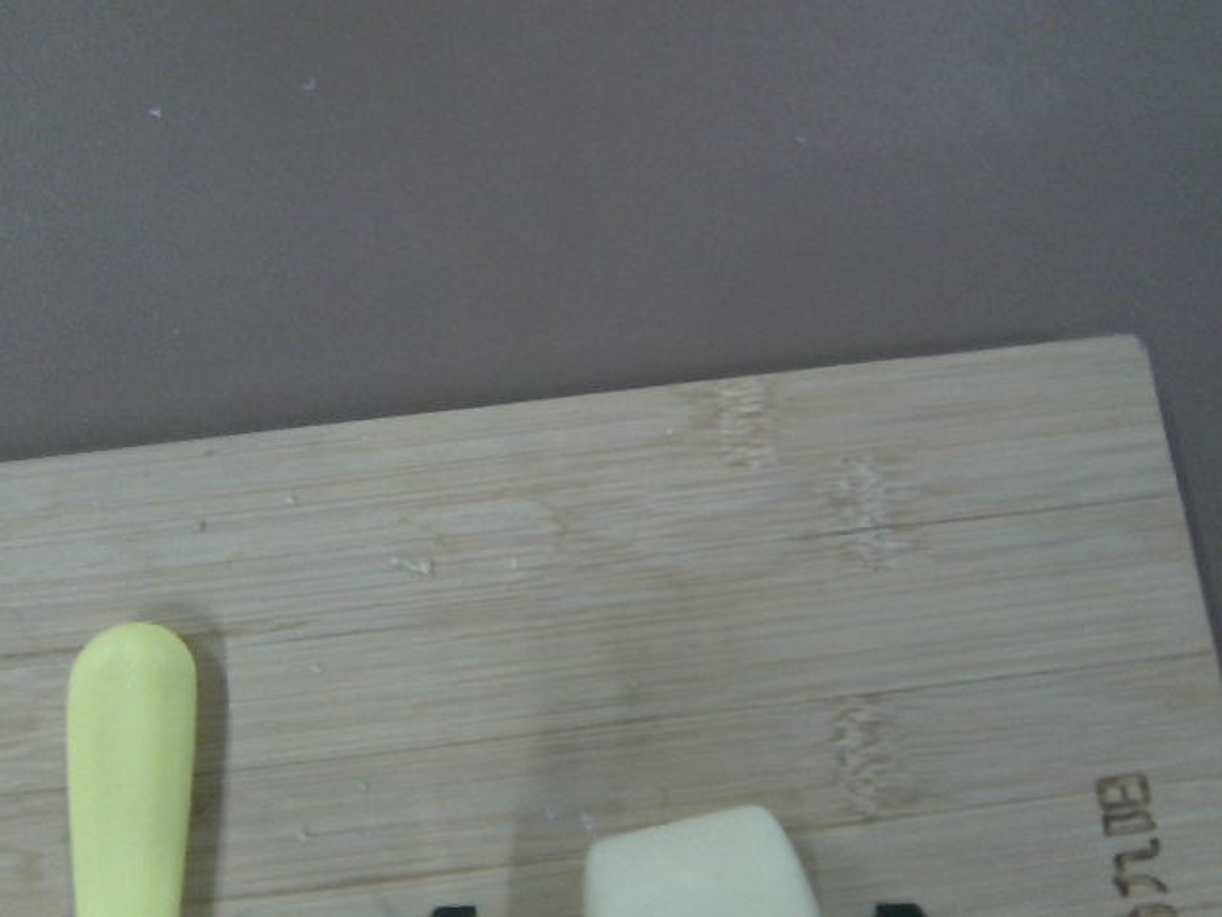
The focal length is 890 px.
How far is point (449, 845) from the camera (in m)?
0.162
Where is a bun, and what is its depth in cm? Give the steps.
Location: (699, 868)
Opposite edges: (585, 860), (800, 860)
Size in pixels = 800 - 585 = 215 px
Actual size ≈ 3.8 cm
Depth = focal length × actual size / size in pixels = 890 × 3.8 / 215 = 15.7 cm
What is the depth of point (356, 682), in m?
0.167
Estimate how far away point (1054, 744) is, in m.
0.167
